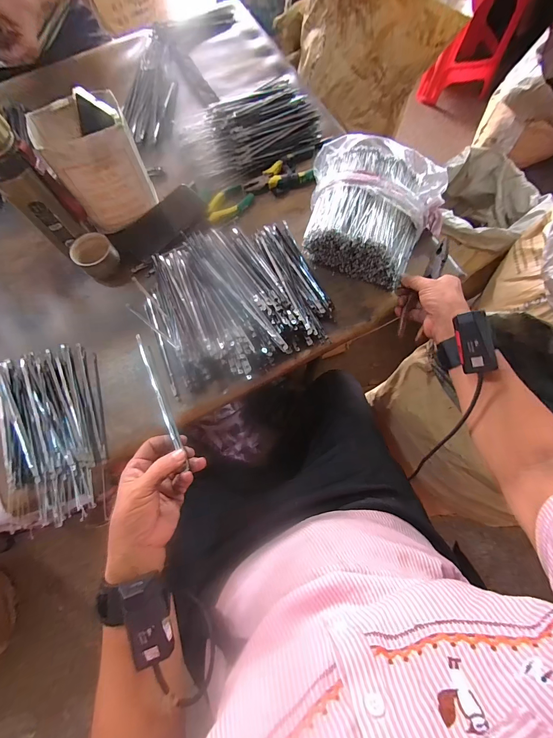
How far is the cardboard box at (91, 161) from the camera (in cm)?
48.4
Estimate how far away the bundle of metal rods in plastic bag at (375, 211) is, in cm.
50.5
